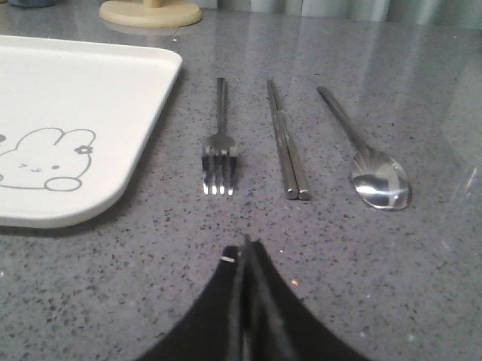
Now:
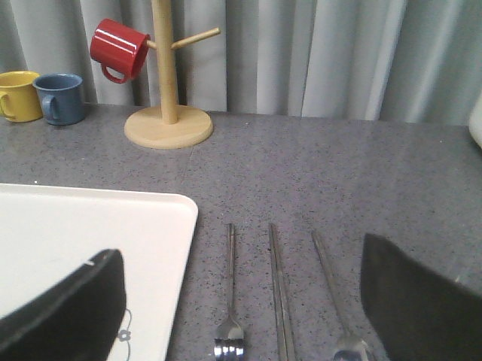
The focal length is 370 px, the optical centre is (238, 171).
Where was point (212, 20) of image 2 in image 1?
out of view
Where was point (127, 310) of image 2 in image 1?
[90, 131]
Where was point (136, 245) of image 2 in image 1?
[106, 86]
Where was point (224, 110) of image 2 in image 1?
[214, 7]
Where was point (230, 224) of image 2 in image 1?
[221, 78]
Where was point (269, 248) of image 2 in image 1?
[267, 97]
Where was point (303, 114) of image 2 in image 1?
[303, 14]
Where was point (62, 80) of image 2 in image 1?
out of view
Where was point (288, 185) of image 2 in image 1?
[289, 57]
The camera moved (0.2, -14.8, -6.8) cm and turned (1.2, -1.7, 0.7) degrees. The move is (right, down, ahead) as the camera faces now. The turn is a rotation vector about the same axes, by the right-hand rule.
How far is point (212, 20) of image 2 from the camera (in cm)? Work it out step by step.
Match in image 1: out of view, so can't triangulate
Estimated depth ≈ 61.5 cm
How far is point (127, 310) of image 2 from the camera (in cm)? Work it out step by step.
Match in image 1: (90, 131)
Lens distortion: small
With the camera's turn undone = (90, 131) rotated by (-1.2, 1.7, -0.7) degrees = (102, 141)
Parallax in y = 141 − 310 = -169 px
Pixels from centre = 141 − 171 = -30 px
Depth = (focal length × move down − pixels from centre × move ahead) / parallax = (370 × (-14.8) − (-30) × (-6.8)) / (-169) = (-5476 − 204) / (-169) = -5680 / (-169) = 33.6 cm
